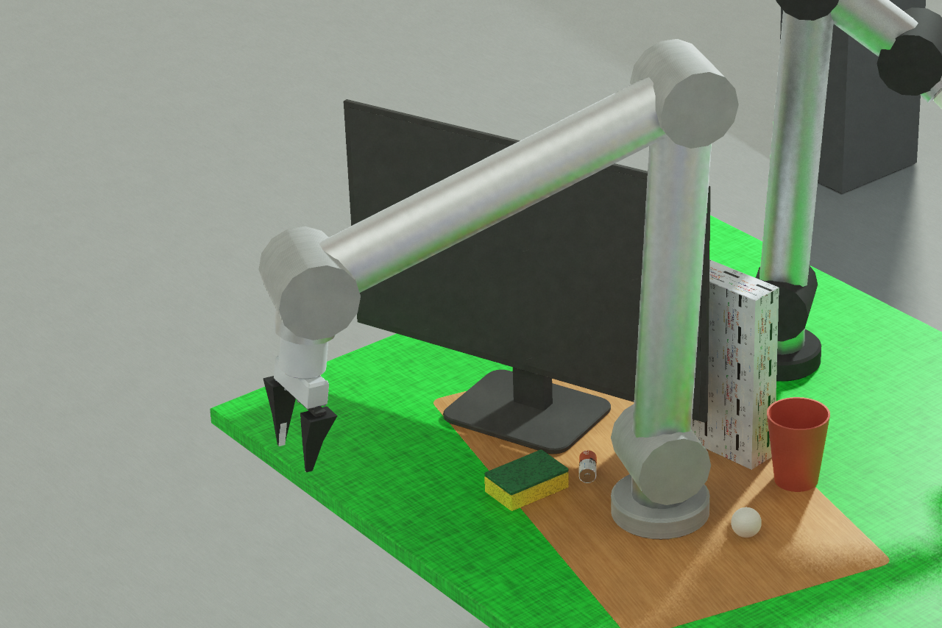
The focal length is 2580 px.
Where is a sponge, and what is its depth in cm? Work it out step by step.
Position in the image: (526, 479)
Edges: (490, 494), (563, 465)
Apparent size = √((563 − 490)² + (494 − 465)²) = 79 px
Physical size ≈ 11.6 cm
Distance = focal length × physical size / apparent size = 2580 × 11.6 / 79 = 378.8 cm
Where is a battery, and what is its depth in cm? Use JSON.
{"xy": [587, 466], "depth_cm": 378.3}
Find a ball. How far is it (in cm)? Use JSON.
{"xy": [746, 522], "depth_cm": 362.8}
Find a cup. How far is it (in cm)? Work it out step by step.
Position in the image: (797, 441)
Edges: (798, 397), (798, 491)
Apparent size = 491 − 397 = 94 px
Physical size ≈ 13.7 cm
Distance = focal length × physical size / apparent size = 2580 × 13.7 / 94 = 376.0 cm
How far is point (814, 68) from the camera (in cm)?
379.0
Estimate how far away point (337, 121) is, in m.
6.480
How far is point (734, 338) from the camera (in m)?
3.728
